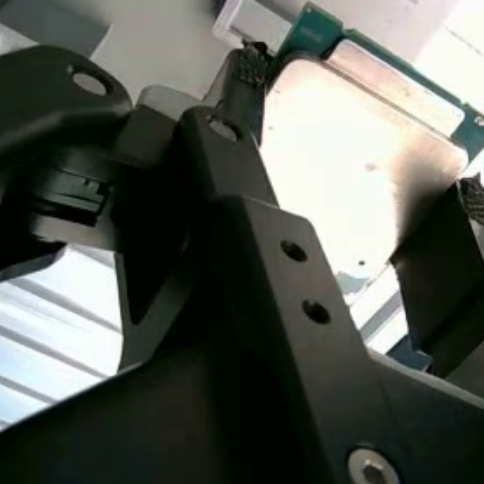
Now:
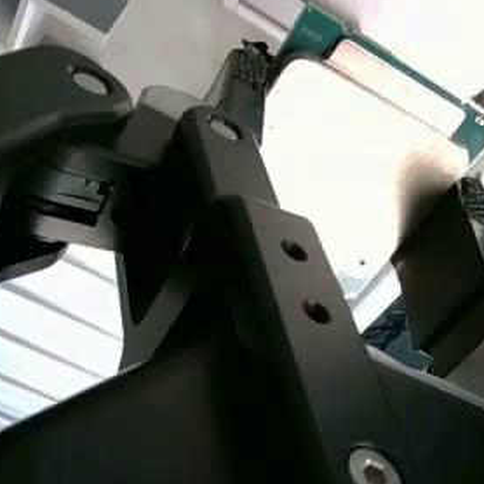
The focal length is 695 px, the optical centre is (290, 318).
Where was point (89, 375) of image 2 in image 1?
hidden
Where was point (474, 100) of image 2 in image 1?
out of view
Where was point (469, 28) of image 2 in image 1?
[482, 57]
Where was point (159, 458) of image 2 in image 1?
on the gripper
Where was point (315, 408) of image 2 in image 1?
on the gripper
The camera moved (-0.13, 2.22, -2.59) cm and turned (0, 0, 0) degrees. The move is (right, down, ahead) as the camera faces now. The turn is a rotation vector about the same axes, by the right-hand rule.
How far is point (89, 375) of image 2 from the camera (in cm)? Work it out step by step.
In image 1: hidden, so can't triangulate
Depth ~ 45.2 cm
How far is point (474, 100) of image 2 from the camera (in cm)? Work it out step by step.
In image 1: out of view, so can't triangulate
Depth ~ 32.5 cm
